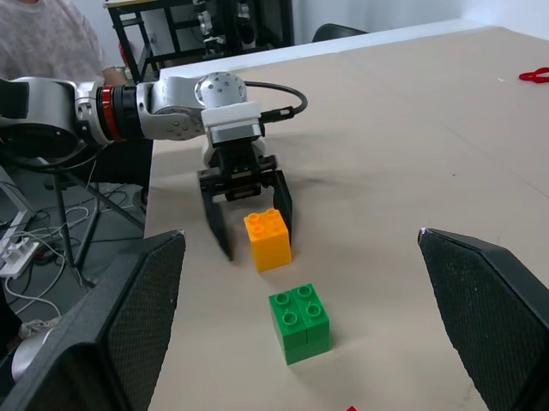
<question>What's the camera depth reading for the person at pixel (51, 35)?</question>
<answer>93.1cm</answer>
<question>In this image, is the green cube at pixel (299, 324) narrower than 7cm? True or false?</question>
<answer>true</answer>
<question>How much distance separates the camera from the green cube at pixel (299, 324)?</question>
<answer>20.0cm</answer>
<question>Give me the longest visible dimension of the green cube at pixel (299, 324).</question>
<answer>4.5cm</answer>
